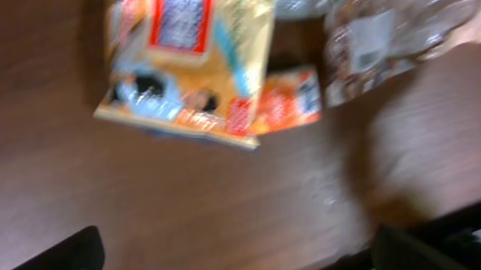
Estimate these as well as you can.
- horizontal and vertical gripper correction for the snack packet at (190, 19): left by 3.6 cm, then up by 5.5 cm
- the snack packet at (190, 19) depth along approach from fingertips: 15.9 cm
